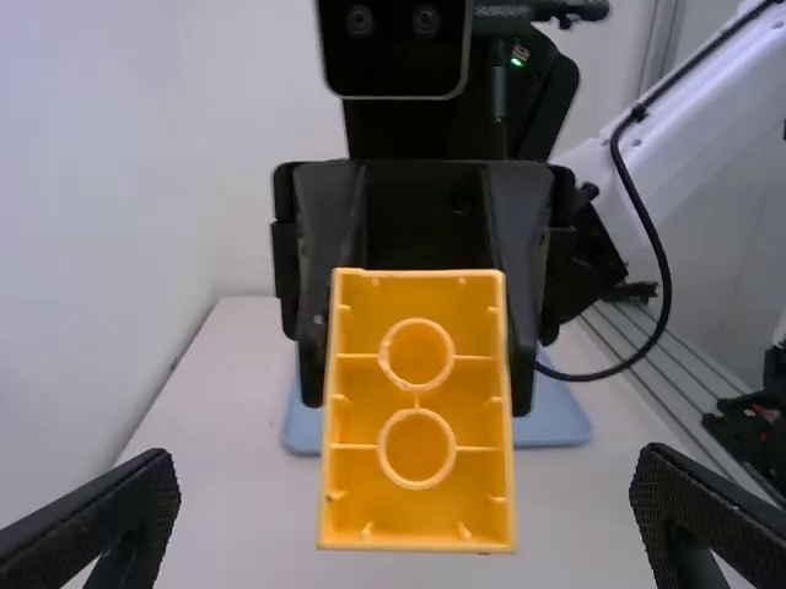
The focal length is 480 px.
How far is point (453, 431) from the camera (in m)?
0.08
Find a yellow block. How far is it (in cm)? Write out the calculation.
Position in the image: (419, 441)
Endpoints: (325, 409), (510, 411)
Span in the image = √((510 − 325)² + (411 − 409)²) = 185 px
Real span ≈ 3.2 cm
Distance = focal length × real span / span in the image = 480 × 3.2 / 185 = 8.3 cm
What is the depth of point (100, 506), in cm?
7.1
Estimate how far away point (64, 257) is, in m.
0.46
